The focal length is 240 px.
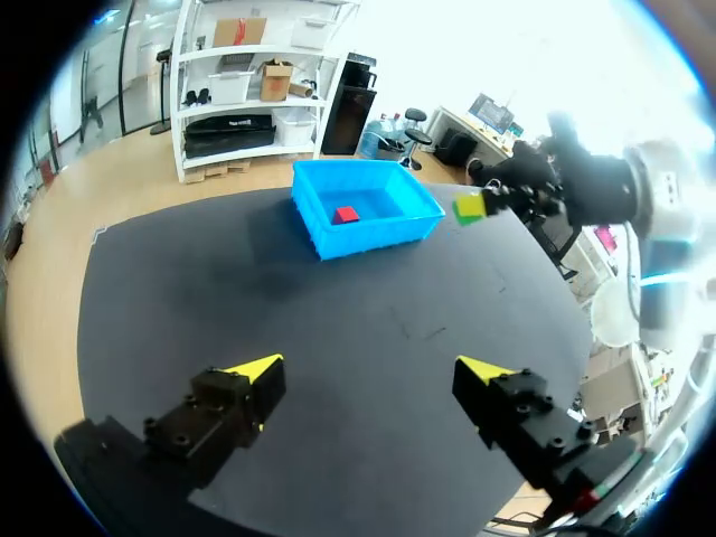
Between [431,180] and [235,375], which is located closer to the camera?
[235,375]

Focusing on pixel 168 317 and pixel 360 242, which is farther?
pixel 360 242

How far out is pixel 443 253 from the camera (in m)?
0.44

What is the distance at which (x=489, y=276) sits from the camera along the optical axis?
44.9cm

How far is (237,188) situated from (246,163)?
273mm

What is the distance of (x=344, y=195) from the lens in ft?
1.43

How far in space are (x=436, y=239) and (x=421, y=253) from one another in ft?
0.22

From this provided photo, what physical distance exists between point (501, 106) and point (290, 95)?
2250 millimetres

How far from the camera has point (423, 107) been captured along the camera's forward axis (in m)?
2.10

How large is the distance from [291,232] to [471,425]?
1.294 feet

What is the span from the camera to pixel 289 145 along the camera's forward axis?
157.9 centimetres

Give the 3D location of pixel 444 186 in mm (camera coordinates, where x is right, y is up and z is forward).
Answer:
(222, 255, 630)

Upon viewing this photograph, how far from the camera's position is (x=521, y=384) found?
2.56 inches

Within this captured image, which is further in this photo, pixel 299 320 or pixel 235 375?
pixel 299 320

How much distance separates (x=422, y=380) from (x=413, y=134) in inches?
91.65

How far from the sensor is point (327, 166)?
1.233ft

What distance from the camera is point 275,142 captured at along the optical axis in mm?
1553

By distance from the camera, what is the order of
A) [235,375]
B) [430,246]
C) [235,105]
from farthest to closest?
[235,105], [430,246], [235,375]

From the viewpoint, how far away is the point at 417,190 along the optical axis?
42.5 cm

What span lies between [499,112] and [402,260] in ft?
9.11

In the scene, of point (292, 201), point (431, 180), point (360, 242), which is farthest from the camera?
point (431, 180)

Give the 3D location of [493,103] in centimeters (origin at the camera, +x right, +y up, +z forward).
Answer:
(144.3, 196.2, 189.4)

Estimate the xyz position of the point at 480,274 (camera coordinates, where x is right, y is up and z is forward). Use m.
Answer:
(0.228, -0.002, 0.442)
